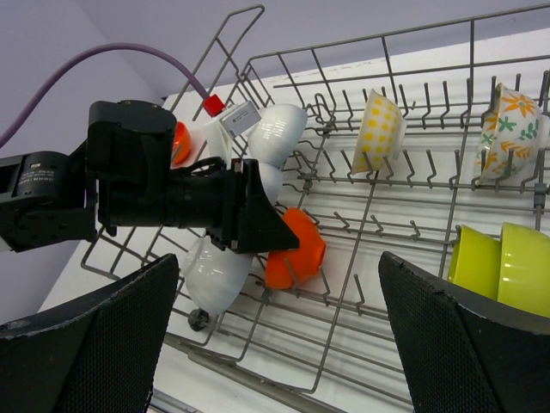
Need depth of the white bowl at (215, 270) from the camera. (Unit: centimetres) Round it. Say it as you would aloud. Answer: forty-three centimetres
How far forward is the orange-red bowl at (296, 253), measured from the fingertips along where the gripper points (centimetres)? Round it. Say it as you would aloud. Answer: fifteen centimetres
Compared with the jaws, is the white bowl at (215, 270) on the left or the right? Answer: left
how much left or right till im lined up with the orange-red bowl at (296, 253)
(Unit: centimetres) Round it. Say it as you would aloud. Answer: right: two centimetres
